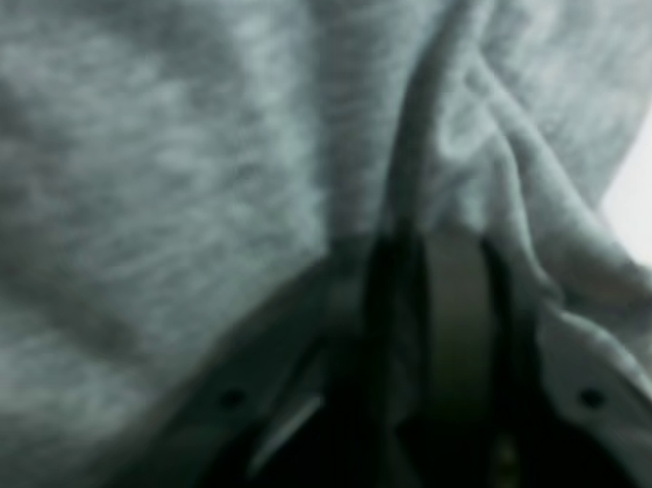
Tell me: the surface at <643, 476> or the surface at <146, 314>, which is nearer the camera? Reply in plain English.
The surface at <643, 476> is closer to the camera.
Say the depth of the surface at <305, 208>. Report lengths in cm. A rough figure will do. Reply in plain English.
The depth is 11 centimetres.
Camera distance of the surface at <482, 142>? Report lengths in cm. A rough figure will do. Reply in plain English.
Its depth is about 11 centimetres.
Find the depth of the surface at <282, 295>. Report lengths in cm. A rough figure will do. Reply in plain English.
Around 11 centimetres.
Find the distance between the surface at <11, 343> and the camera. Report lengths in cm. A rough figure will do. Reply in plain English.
Roughly 10 centimetres from the viewpoint.
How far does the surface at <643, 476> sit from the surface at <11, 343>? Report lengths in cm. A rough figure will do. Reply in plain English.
The distance is about 8 centimetres.
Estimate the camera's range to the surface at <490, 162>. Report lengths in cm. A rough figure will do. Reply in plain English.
Approximately 11 centimetres.
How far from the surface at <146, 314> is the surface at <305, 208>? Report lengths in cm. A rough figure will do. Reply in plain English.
Best guess: 3 centimetres.
